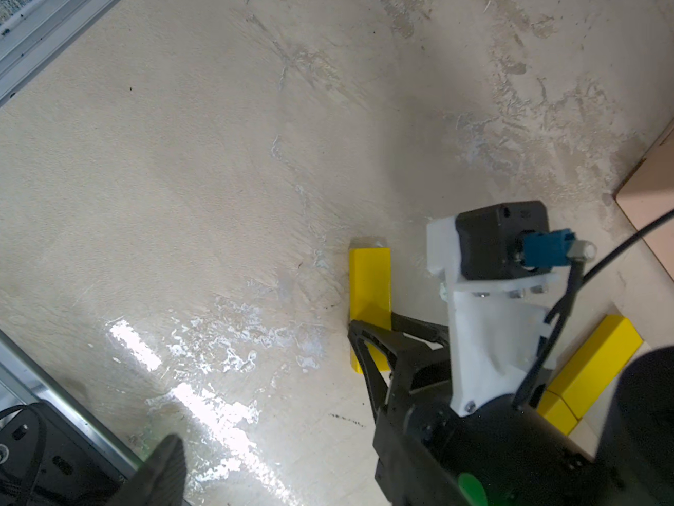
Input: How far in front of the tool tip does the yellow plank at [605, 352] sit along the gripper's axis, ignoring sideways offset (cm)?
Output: 17.1
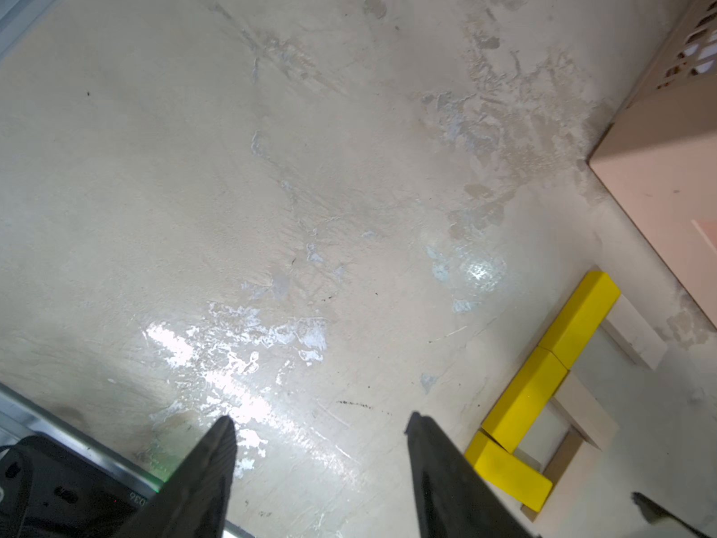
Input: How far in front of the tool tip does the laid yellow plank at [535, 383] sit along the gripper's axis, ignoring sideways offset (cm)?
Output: 13.6
